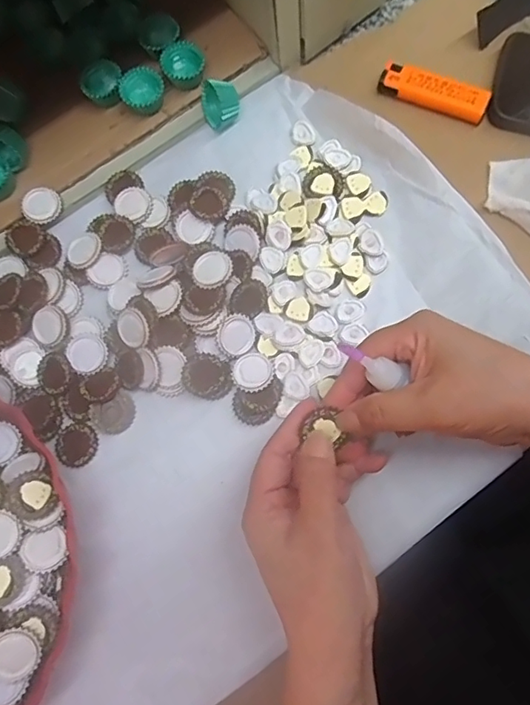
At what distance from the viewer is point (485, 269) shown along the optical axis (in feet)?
1.133

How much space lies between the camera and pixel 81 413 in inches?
13.70

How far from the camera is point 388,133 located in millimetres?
362

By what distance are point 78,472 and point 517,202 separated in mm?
345

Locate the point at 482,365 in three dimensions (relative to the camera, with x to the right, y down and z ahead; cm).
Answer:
(11.0, 0.6, 26.1)

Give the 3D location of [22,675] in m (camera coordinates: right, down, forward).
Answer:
(-0.134, 0.178, 0.286)

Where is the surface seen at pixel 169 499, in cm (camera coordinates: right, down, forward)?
(-6.1, 9.4, 33.2)

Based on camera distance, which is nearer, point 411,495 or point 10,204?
point 411,495

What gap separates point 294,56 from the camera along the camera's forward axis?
39.8 centimetres

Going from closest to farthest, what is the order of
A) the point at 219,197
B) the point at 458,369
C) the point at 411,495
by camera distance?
the point at 458,369 → the point at 411,495 → the point at 219,197

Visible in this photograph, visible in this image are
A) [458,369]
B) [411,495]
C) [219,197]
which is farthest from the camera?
[219,197]

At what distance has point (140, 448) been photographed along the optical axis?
344mm

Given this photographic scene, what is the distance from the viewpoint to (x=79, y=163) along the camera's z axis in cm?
39.1

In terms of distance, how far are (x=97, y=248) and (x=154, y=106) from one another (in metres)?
0.120

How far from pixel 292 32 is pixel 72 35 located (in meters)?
0.172

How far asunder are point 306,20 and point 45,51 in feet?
0.661

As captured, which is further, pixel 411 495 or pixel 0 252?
pixel 0 252

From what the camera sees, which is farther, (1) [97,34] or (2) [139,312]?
(1) [97,34]

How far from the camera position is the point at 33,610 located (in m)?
0.298

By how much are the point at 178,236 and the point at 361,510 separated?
0.732 ft

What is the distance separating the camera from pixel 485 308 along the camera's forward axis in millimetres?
341

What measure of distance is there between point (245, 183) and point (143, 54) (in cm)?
12.8

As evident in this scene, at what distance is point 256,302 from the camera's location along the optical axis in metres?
0.354
